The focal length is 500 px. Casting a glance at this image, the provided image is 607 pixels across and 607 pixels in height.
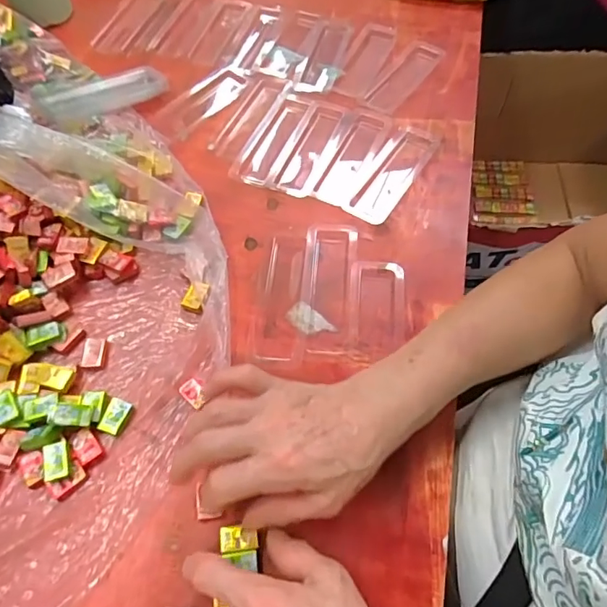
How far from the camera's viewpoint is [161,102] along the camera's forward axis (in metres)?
0.564

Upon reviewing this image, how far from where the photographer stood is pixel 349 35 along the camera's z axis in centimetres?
61.9

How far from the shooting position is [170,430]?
0.390 metres

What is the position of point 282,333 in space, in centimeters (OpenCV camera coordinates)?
(-1.7, 2.5, 42.5)

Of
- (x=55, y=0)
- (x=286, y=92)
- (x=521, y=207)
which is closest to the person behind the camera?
(x=286, y=92)

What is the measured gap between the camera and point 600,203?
1050 millimetres

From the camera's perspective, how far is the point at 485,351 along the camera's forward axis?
1.122 ft

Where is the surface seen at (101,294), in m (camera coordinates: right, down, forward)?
(-0.178, -0.009, 0.451)

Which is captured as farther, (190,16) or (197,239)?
(190,16)

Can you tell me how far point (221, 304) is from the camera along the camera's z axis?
0.428 m

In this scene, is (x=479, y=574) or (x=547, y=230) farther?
(x=547, y=230)

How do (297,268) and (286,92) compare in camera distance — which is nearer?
(297,268)

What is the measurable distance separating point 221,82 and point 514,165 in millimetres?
722

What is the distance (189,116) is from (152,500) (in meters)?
0.394

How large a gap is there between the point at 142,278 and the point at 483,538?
0.348m

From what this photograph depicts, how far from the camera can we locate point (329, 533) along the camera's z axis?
1.131 ft

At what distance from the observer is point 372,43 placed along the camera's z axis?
612 mm

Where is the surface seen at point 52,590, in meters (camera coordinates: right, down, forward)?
(-0.164, 0.187, 0.337)

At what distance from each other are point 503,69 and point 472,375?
770 millimetres

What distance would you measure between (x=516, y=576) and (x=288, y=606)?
0.156 meters

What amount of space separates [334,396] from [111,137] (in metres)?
0.372

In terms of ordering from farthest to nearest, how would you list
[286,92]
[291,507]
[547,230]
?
[547,230] > [286,92] > [291,507]

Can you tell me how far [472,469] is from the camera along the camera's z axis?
369 mm
